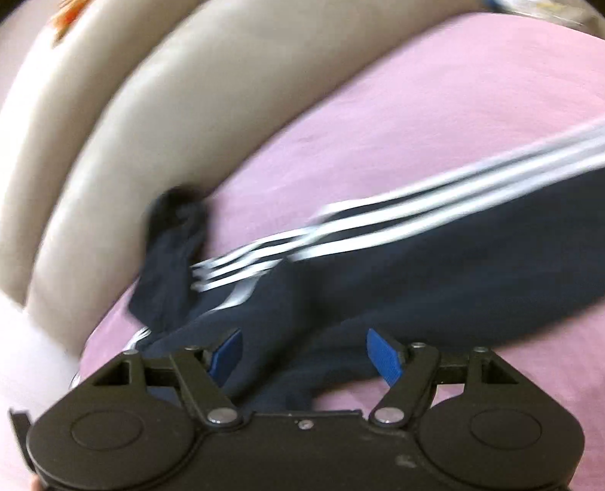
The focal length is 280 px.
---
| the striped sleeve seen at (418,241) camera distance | 180 mm |
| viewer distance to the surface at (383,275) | 186 mm |
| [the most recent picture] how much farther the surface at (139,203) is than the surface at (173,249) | 85 mm |
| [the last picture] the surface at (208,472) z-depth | 37 mm |
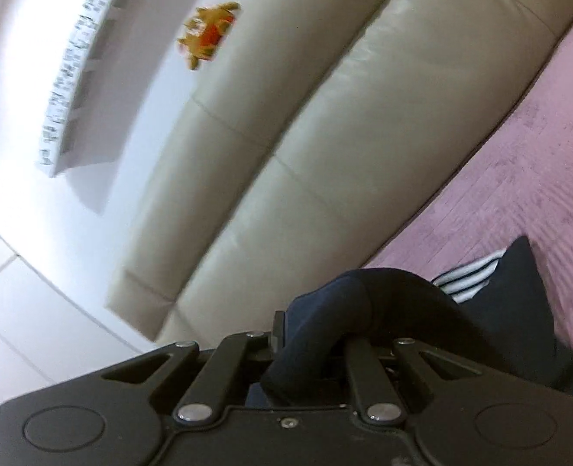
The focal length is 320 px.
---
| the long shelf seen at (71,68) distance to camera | 856 mm |
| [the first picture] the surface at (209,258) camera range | 402 mm |
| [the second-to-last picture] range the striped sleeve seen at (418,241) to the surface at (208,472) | 178 mm |
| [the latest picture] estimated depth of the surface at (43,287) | 1463 mm |
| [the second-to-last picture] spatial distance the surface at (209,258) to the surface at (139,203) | 318 mm |
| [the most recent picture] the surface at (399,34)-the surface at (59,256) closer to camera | The surface at (399,34) |
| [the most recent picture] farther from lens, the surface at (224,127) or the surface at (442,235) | The surface at (224,127) |
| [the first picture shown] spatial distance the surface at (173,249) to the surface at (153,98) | 309 mm |
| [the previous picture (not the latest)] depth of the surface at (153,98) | 457 mm |
